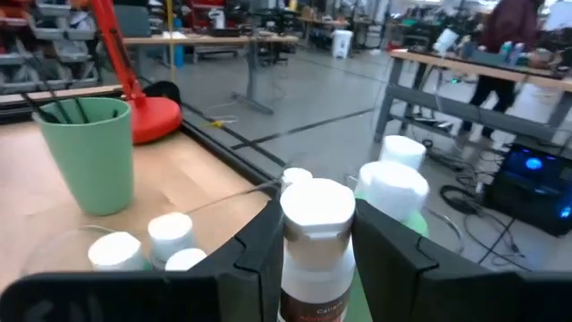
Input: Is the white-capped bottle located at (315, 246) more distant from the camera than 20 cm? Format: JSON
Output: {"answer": false}
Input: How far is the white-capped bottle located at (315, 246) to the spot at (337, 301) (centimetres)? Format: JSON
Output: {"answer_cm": 3.2}
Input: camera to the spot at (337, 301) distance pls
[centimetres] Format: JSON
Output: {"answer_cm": 11.5}
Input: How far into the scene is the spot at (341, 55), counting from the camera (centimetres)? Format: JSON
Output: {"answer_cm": 533.2}
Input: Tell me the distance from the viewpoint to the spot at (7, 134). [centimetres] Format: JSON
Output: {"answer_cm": 48.4}
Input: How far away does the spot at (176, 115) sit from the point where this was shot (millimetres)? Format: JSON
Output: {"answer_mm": 544}
